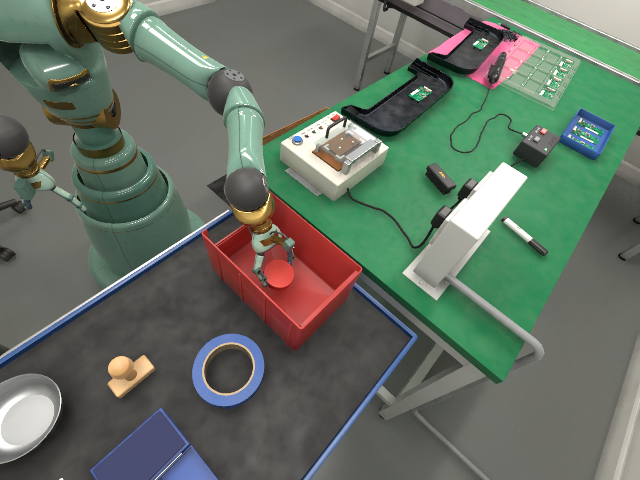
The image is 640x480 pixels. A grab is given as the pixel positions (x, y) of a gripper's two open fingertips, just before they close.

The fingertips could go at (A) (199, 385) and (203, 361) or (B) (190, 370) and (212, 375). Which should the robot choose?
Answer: B

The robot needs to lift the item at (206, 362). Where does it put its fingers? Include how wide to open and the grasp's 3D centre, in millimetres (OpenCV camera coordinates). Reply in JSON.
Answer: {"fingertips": [[188, 388], [214, 377]], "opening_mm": 41, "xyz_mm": [-189, 230, 551]}

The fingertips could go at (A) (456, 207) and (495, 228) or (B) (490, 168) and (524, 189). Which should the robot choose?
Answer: A

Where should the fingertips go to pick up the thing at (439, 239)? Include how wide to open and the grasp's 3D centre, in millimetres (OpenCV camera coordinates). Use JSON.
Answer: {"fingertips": [[464, 197], [500, 220]], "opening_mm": 83, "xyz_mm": [330, -63, 698]}

